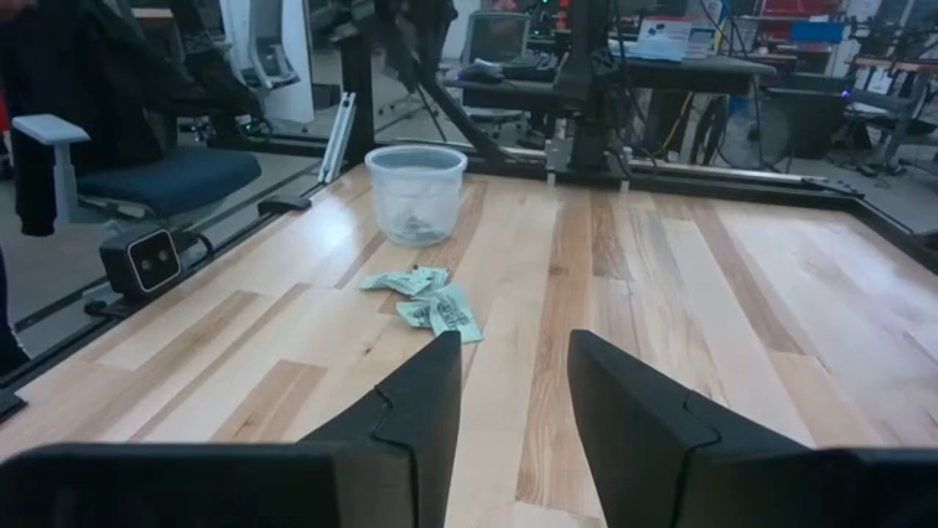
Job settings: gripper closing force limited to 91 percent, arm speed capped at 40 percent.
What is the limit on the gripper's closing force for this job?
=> The gripper's closing force is limited to 91 percent.
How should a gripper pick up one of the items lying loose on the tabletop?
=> Pinch one gently by its edge
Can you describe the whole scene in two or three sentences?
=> A wooden-topped table has a small pile of pale green packets and a translucent round tub on it, with two dark gripper fingers in the foreground. A small camera-like device is mounted at the table's left edge, near an office chair with a blue seat. Behind the table is a busy workspace with desks, chairs, cables and a fan.
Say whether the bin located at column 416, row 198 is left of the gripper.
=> Yep.
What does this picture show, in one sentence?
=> A robot gripper faces a wooden tabletop holding a clear plastic tub and a few small pale green packets, with a cluttered workshop behind.
